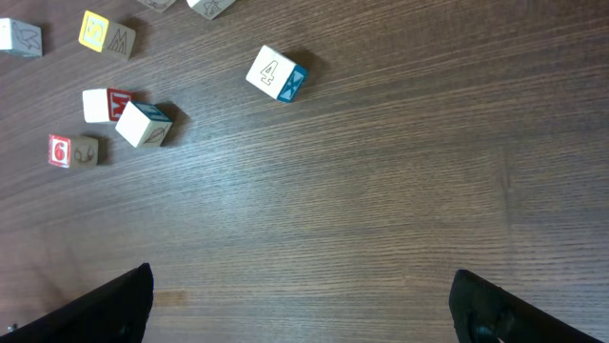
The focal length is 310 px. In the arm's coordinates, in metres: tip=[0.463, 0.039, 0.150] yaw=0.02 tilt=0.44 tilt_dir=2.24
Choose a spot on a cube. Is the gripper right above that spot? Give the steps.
Cube: at (20, 33)
Going straight down, the gripper lands at: (357, 198)
Gap right in the image ≈ -0.345 m
Gap up in the image ≈ 0.157 m
Image right, in the arm's axes = (cos(yaw), sin(yaw)) = (cos(0.02), sin(0.02)) = (1.000, 0.020)
Image up, in the arm's axes = (-sin(yaw), cos(yaw)) = (-0.020, 1.000)
Move = gap right · image right + gap up · image up = -0.345 · (1.000, 0.020) + 0.157 · (-0.020, 1.000) = (-0.348, 0.150) m
New position = tip + move = (0.463, 0.039) + (-0.348, 0.150) = (0.115, 0.189) m
Length of the move = √((-0.348)² + 0.150²) = 0.379 m
Lined up (within 0.02 m)? 0.379 ≥ 0.02, so no
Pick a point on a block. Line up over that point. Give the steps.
Block: at (276, 75)
Going straight down, the gripper lands at: (357, 198)
Gap right in the image ≈ -0.058 m
Gap up in the image ≈ 0.094 m
Image right, in the arm's axes = (cos(yaw), sin(yaw)) = (cos(0.02), sin(0.02)) = (1.000, 0.020)
Image up, in the arm's axes = (-sin(yaw), cos(yaw)) = (-0.020, 1.000)
Move = gap right · image right + gap up · image up = -0.058 · (1.000, 0.020) + 0.094 · (-0.020, 1.000) = (-0.060, 0.093) m
New position = tip + move = (0.463, 0.039) + (-0.060, 0.093) = (0.403, 0.132) m
Length of the move = √((-0.060)² + 0.093²) = 0.111 m
Lined up before moving (within 0.02 m)? 0.111 ≥ 0.02, so no
